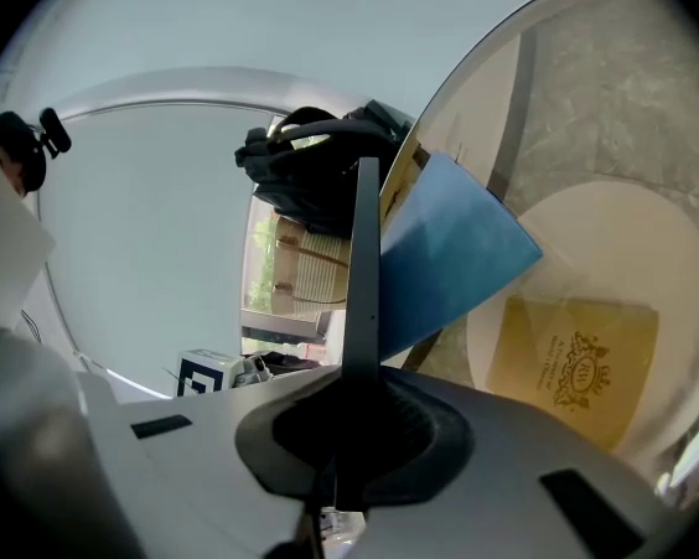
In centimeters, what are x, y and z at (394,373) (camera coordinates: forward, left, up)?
(9.4, -2.4, -5.1)

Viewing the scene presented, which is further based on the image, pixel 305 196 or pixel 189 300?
pixel 189 300

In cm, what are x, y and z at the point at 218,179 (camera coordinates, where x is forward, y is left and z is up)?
(54.3, 46.9, 35.1)

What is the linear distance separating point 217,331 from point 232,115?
90.6 centimetres

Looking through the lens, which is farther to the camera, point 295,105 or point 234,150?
point 234,150

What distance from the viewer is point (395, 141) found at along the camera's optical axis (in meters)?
0.323

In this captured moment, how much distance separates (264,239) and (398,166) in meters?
0.718

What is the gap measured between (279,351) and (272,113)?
103.1 centimetres

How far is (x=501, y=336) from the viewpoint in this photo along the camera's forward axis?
260 mm

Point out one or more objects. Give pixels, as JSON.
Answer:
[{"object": "blue sheet", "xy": [449, 250]}, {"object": "yellow card", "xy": [573, 361]}]

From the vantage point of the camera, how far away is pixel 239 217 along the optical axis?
2.013ft

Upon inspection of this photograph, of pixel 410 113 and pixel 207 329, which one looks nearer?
pixel 410 113

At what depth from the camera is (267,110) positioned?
0.477 meters

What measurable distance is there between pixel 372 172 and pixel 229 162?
2.214 feet

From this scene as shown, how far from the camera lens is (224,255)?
660mm

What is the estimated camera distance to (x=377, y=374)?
0.298 ft

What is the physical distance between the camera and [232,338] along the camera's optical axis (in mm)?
822

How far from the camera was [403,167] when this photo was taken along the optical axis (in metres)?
0.291
